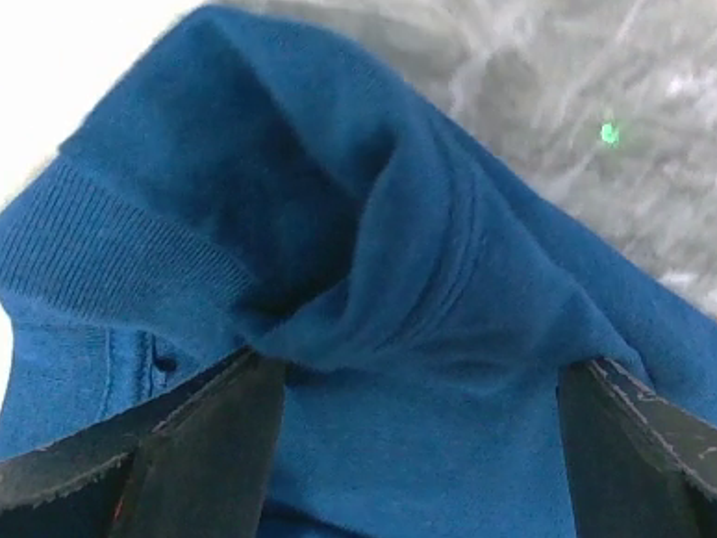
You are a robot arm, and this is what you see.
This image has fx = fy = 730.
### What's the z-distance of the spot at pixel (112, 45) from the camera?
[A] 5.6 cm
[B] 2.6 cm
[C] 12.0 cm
[C]

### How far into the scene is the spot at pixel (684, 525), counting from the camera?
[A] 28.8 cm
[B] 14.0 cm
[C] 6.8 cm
[C]

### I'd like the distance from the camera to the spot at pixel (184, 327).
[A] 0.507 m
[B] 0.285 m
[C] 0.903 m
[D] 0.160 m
[D]

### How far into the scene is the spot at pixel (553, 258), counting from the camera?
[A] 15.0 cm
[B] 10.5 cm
[A]

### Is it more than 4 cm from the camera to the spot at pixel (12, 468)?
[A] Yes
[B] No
[A]

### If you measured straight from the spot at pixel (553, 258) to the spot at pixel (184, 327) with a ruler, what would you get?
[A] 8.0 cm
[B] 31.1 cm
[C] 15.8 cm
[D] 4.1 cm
[A]

